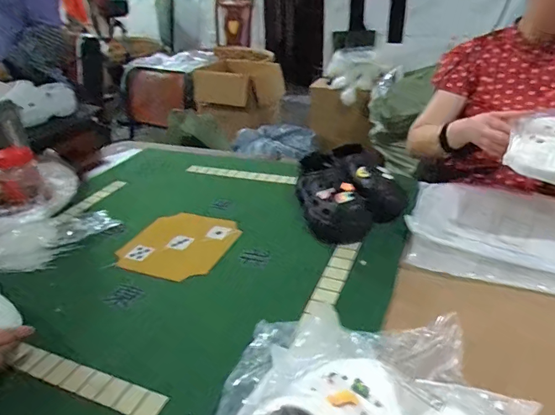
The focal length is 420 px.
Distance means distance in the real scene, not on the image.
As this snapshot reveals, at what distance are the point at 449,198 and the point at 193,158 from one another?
0.693 m

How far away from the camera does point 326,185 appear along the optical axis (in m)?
0.846

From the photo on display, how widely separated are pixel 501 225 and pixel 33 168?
102.3 centimetres

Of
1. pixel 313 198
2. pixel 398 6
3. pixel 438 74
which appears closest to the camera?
pixel 313 198

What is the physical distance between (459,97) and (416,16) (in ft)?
4.551

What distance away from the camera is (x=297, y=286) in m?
0.900

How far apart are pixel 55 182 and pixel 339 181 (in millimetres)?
722

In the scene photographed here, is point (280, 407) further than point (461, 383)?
No

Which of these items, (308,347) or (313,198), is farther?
(313,198)

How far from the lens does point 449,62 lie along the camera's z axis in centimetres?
108.1

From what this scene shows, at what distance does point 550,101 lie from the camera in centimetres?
98.5

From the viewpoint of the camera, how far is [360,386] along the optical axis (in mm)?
454

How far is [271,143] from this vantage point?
2135mm

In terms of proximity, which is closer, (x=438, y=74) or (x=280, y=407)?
(x=280, y=407)

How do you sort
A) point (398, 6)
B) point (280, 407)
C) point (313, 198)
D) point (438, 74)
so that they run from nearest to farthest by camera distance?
point (280, 407), point (313, 198), point (438, 74), point (398, 6)

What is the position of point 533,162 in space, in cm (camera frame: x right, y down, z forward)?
(43.1, -7.6, 70.9)

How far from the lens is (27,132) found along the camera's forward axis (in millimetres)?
1118

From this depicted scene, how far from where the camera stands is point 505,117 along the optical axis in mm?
891

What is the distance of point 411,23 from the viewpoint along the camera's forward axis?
2.241 meters

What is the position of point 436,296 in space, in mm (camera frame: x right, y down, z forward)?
(245, 137, 649)

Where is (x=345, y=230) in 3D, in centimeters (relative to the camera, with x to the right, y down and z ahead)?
(12.9, 4.4, 79.4)

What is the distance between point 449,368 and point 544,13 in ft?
2.787

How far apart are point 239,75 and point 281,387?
2058mm
